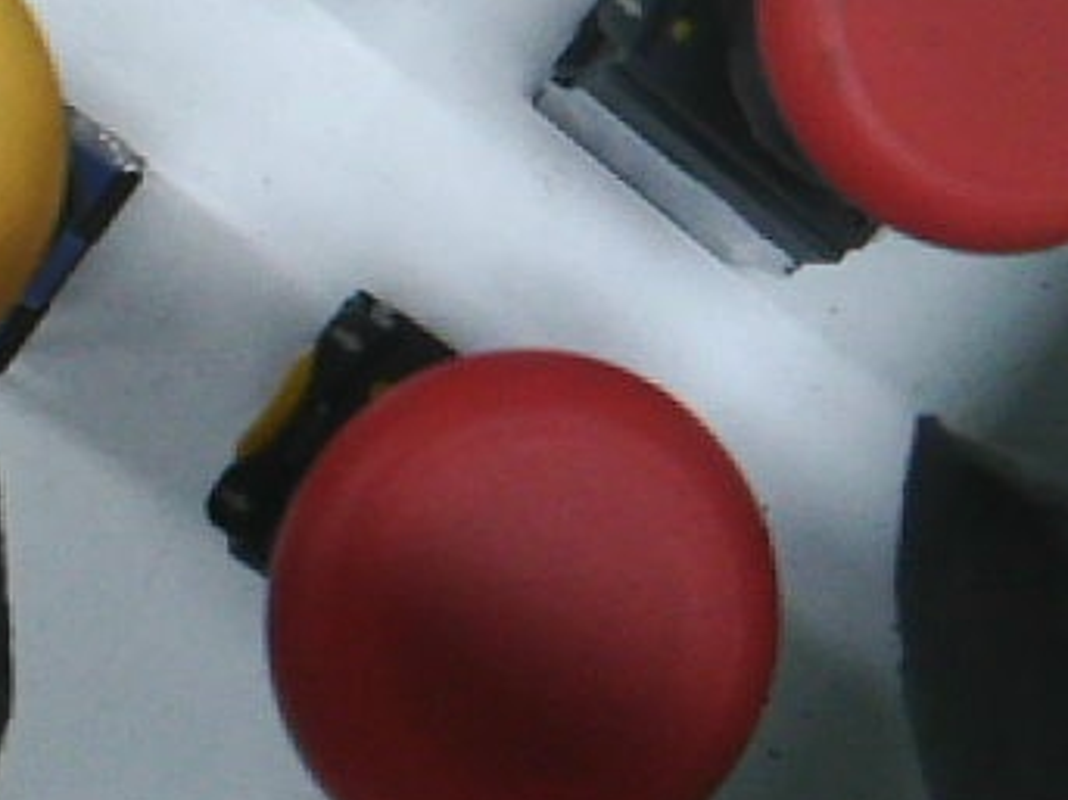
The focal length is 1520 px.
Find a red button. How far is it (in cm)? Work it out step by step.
Location: (527, 589)
Endpoints: (269, 617), (776, 617)
Size in the image = 776 - 269 = 507 px
True size ≈ 3.8 cm
Depth = focal length × true size / size in the image = 1520 × 3.8 / 507 = 11.4 cm
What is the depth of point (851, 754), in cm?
19.4
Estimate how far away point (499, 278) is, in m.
0.19
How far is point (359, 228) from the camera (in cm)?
18.6
